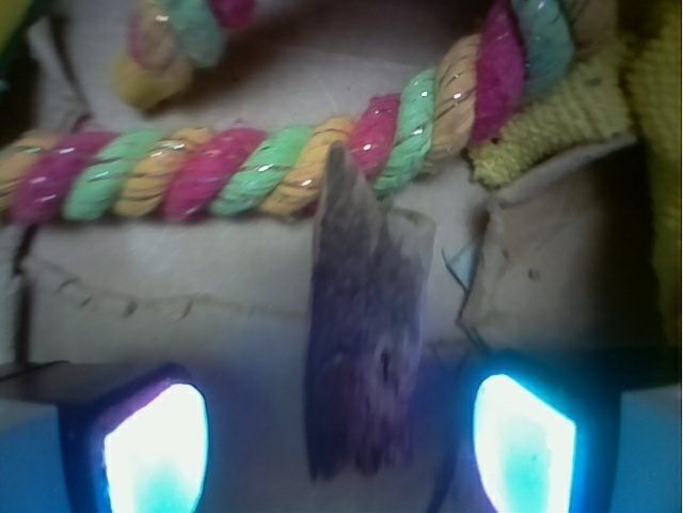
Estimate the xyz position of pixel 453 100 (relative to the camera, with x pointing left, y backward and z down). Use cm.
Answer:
(-2.3, -6.1, -2.8)

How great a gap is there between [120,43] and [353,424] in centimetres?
9.9

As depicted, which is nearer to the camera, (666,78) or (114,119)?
(666,78)

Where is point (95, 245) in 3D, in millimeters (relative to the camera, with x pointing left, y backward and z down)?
(52, -78, -4)

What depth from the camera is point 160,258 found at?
79mm

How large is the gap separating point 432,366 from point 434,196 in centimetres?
3.9

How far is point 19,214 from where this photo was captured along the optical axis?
0.065m

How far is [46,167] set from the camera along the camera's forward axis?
0.062m

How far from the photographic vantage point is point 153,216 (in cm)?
7.9

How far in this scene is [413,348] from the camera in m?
0.066

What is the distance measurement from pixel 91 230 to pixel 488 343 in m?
0.095

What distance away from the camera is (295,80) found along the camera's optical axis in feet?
0.259

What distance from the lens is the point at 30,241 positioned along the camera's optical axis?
0.077 meters

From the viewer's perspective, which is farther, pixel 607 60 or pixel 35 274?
pixel 35 274

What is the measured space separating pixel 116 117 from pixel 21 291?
0.046 metres

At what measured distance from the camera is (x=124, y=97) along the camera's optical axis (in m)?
0.073

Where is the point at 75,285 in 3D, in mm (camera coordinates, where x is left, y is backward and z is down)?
(57, -78, 6)

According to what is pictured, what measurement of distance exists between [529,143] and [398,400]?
2.25 inches

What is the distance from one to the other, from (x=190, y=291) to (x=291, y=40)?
62mm

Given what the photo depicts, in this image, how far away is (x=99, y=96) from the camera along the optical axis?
0.077 meters
